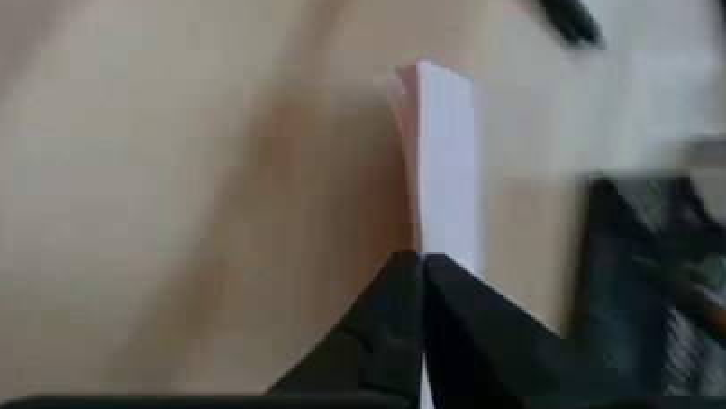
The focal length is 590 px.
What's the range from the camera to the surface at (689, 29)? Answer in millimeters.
approximately 416 millimeters

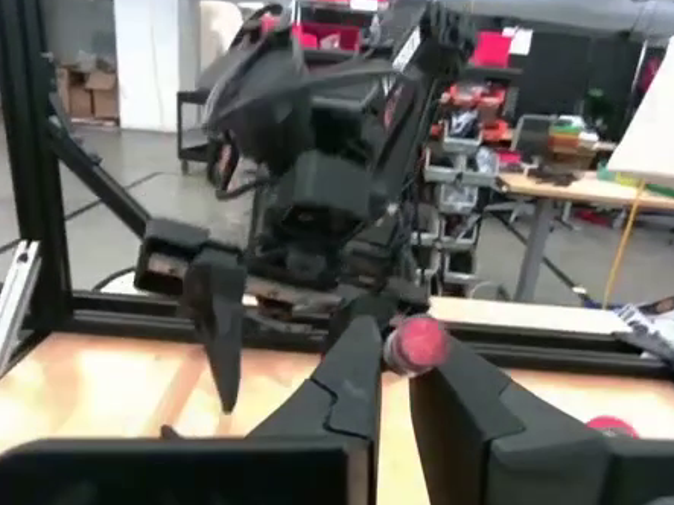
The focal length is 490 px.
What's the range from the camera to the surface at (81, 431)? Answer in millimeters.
approximately 414 millimeters

